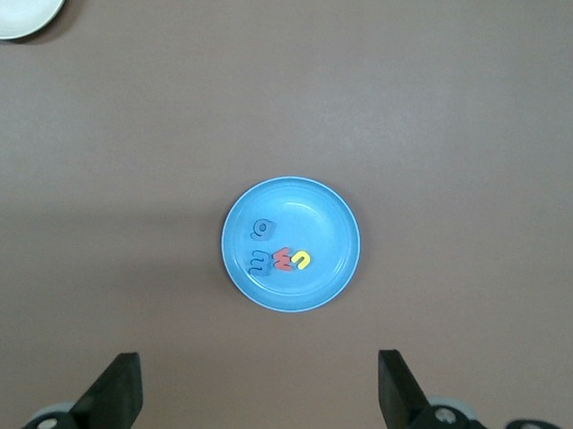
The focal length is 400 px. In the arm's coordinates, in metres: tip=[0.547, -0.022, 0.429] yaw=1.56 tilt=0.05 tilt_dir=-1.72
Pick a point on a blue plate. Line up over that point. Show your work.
Blue plate: pixel (290, 232)
Where the gripper would land: (290, 219)
Error right in the image ≈ -0.001 m
Error up in the image ≈ -0.018 m
Image right, in the arm's axes = (cos(yaw), sin(yaw)) = (cos(1.56), sin(1.56)) = (0.011, 1.000)
Image up, in the arm's axes = (-sin(yaw), cos(yaw)) = (-1.000, 0.011)
Move = error right × image right + error up × image up = -0.001 × (0.011, 1.000) + (-0.018) × (-1.000, 0.011) = (0.018, -0.001) m
New position = tip + move = (0.547, -0.022) + (0.018, -0.001) = (0.565, -0.023) m
Distance to move = √(0.018² + (-0.001)²) = 0.018 m
Lined up before the move (within 0.02 m)? 0.018 < 0.02, so yes
